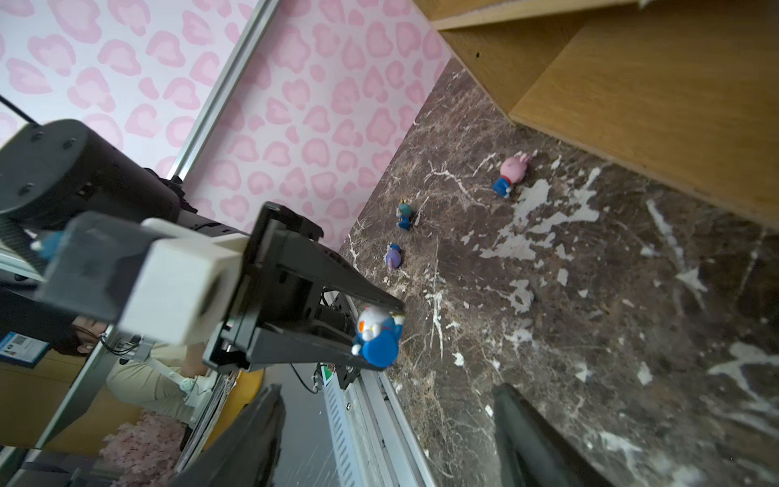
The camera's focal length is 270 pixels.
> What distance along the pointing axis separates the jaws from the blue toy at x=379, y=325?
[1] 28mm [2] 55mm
[2] 55mm
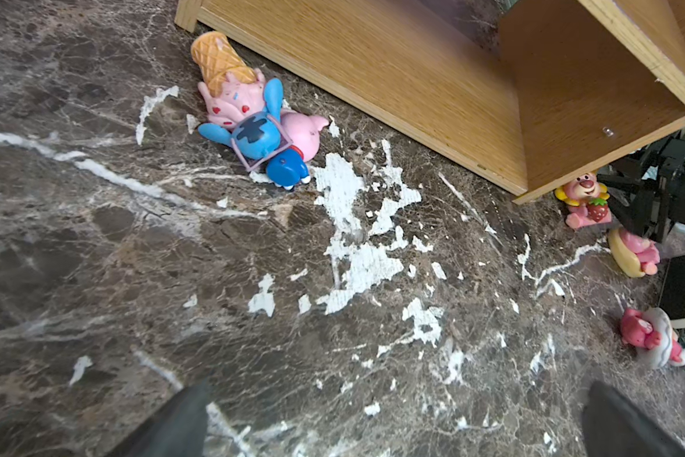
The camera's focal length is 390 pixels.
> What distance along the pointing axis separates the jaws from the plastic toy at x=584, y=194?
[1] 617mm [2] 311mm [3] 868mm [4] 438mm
[2] 311mm
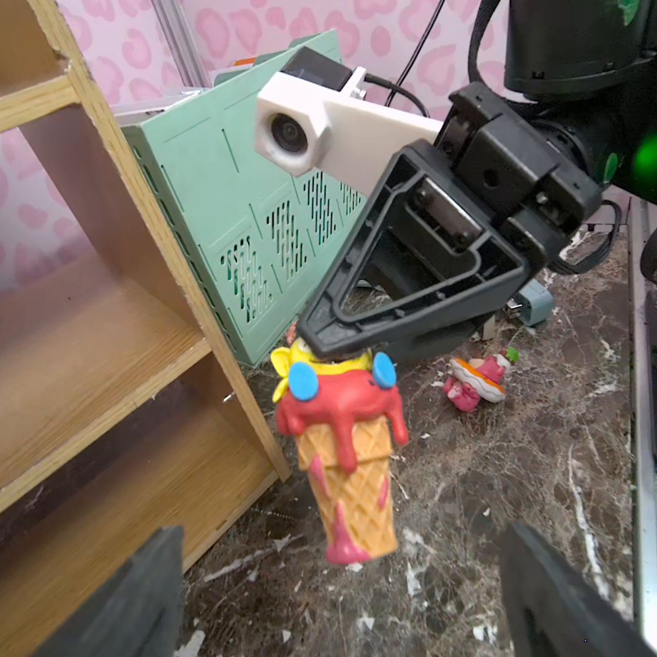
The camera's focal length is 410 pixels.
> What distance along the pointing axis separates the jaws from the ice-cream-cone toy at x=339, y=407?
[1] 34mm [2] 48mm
[1] 34mm
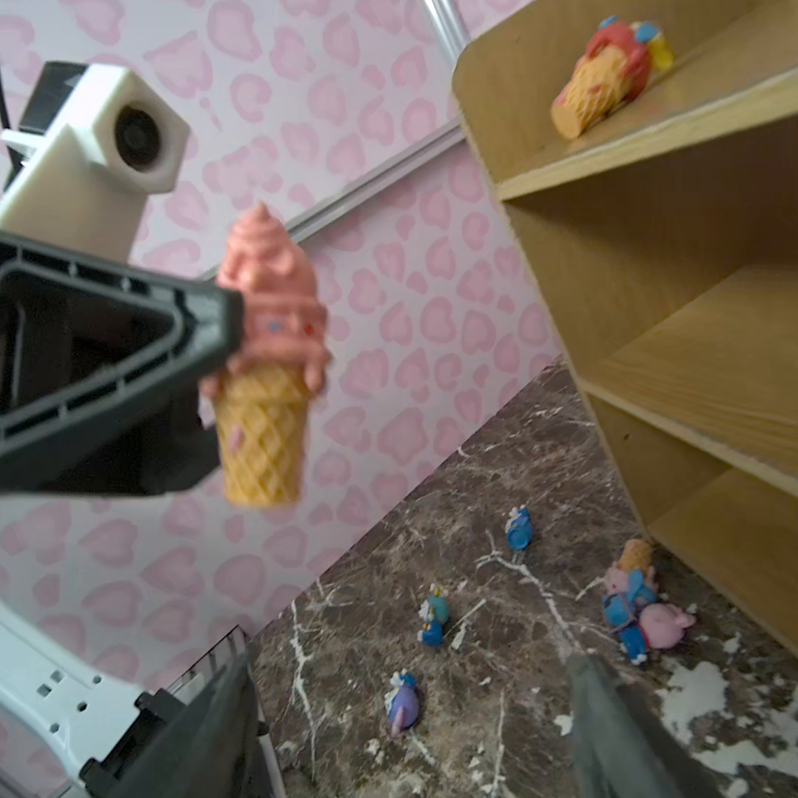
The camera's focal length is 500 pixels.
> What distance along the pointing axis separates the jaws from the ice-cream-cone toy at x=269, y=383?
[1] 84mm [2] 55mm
[2] 55mm
